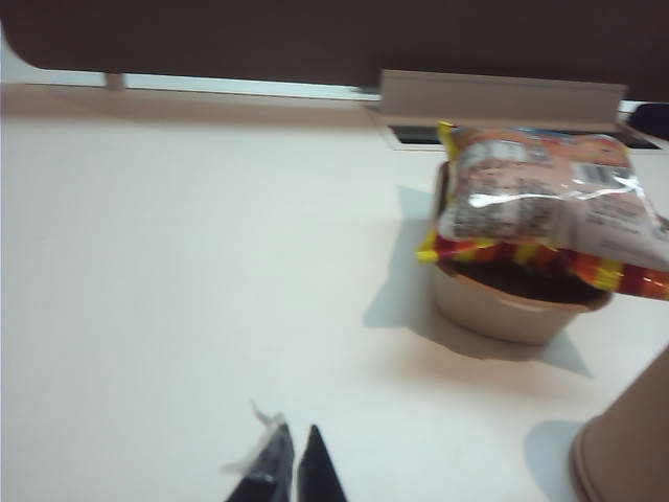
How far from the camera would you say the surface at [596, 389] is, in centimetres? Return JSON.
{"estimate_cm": 28}
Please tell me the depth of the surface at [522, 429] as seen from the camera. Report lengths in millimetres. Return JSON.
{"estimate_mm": 251}
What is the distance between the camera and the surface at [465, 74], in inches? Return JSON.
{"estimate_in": 24}
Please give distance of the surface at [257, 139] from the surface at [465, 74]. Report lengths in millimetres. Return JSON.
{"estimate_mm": 289}
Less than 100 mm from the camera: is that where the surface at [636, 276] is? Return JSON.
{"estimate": false}
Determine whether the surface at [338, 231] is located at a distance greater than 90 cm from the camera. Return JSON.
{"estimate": false}
